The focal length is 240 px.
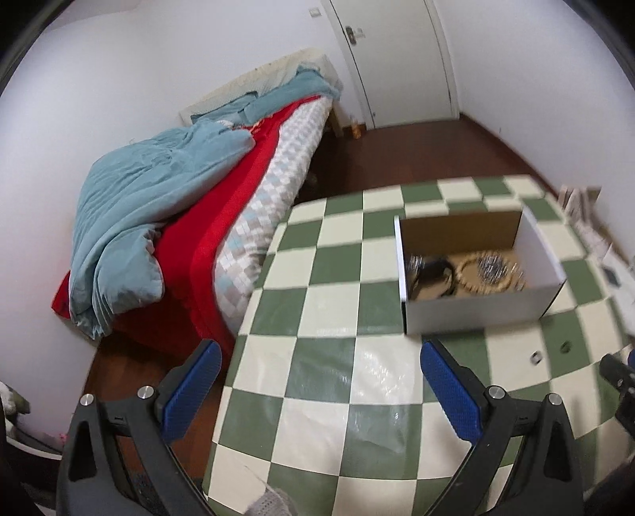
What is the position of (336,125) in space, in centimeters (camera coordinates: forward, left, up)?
(192.4, -15.4, 129.8)

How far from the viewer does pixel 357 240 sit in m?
0.371

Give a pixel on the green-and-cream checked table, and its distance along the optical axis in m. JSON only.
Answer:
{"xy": [329, 310], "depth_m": 0.304}

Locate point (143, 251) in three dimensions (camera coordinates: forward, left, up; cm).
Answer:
(39.9, 35.6, 3.7)

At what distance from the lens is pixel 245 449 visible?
20.7 cm

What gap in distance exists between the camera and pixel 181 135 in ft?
3.290

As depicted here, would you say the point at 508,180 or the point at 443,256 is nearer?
the point at 443,256

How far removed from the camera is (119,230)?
1.399 ft

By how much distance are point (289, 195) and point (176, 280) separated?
13.94 inches

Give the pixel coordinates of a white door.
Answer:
[397, 59]

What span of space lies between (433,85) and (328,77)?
3.001ft

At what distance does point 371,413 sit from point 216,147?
2.673 ft

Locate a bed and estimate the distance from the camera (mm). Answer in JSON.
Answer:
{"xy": [254, 222], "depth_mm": 498}

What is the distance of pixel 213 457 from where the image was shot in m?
0.204

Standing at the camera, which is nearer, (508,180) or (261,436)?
(261,436)

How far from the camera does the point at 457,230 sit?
26.4 centimetres

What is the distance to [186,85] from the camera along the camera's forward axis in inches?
64.06

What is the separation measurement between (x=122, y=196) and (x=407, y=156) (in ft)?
5.087

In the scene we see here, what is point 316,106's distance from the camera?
1218mm

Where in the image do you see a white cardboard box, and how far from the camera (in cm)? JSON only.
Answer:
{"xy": [472, 313], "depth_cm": 19.7}

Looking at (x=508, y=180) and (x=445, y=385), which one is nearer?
(x=445, y=385)
